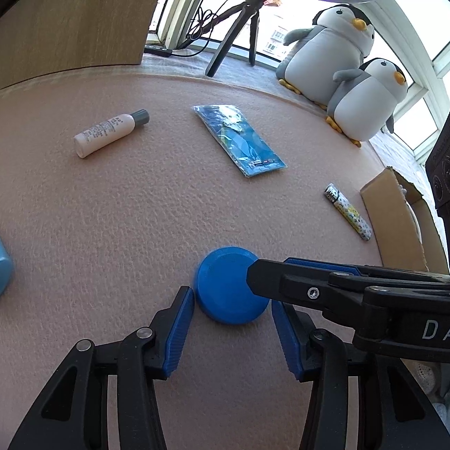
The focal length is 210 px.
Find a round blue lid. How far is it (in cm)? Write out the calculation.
Location: (224, 296)
Edge pixels: (219, 248), (239, 324)
Apparent size = √((239 - 219)² + (324 - 248)²) = 79 px
Physical size ≈ 4.7 cm
Depth = focal length · physical size / apparent size = 210 · 4.7 / 79 = 12.5 cm
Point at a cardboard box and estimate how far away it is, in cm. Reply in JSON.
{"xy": [401, 250], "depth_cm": 19.8}
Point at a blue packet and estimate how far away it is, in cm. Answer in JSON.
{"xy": [226, 124], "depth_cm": 20.2}
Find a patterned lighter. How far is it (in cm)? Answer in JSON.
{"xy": [332, 192], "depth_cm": 22.1}
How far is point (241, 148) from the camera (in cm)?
19.5
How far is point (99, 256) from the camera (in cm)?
11.3
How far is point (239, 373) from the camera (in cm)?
11.5
